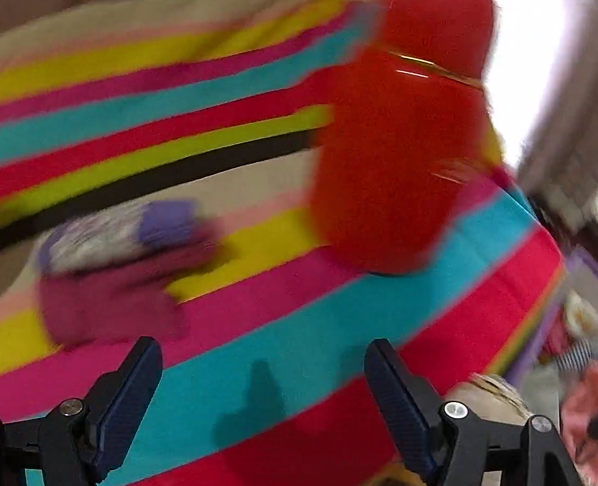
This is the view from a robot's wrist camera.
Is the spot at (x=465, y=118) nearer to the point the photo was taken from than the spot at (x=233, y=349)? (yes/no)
yes

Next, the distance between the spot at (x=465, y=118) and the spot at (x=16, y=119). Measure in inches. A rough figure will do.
roughly 20 in

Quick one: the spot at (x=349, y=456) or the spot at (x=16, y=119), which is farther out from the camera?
The spot at (x=16, y=119) sits farther back.

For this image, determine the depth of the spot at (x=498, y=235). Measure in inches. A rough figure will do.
Depth: 13 in.

